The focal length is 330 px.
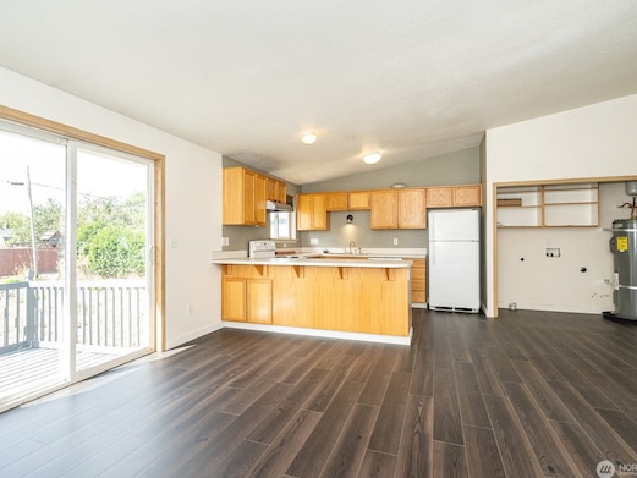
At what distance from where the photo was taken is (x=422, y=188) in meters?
6.29

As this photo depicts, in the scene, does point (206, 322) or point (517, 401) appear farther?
point (206, 322)

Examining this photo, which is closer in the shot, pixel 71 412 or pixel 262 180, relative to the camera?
pixel 71 412

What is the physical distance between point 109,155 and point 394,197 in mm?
4855

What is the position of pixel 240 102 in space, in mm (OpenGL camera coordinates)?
(-758, 1320, -3109)

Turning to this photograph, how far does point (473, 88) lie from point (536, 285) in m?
3.86

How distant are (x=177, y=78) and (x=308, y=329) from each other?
3210mm

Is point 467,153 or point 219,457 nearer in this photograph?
point 219,457

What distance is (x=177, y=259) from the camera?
3821mm

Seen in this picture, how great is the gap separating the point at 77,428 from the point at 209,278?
8.00ft

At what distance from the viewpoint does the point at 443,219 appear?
19.0 ft

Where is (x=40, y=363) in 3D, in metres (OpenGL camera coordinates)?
(-2.40, -1.08, -2.74)

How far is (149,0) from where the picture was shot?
5.63 feet

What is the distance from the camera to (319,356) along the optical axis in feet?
11.6

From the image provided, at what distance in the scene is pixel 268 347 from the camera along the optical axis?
381 cm

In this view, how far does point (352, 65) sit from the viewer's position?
275cm

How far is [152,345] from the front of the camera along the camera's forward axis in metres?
3.59

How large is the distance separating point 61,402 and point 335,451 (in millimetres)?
2100

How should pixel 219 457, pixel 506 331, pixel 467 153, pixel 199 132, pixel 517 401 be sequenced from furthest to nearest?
pixel 467 153 > pixel 506 331 > pixel 199 132 > pixel 517 401 > pixel 219 457

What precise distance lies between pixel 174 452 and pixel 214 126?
3.06 metres

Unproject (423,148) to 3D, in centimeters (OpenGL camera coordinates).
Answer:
(181, 159, -589)

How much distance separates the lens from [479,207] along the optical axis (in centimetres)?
609

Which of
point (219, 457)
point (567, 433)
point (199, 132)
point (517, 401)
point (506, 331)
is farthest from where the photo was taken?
point (506, 331)
